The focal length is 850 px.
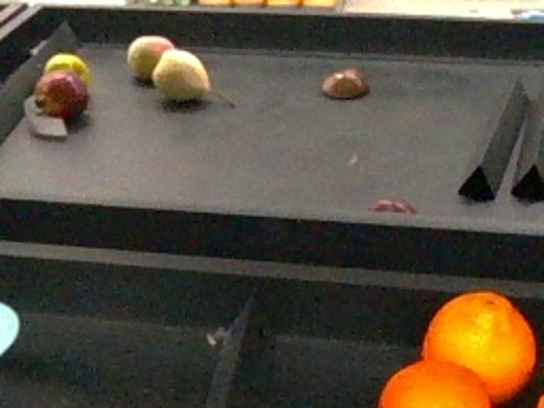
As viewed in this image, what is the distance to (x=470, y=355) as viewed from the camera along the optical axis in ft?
2.187

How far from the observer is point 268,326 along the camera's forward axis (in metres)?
0.786

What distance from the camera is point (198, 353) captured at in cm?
78.0

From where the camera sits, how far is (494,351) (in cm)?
66.4

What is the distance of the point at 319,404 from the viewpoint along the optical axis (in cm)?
71.0

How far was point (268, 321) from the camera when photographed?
2.578 ft

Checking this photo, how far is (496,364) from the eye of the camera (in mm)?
661
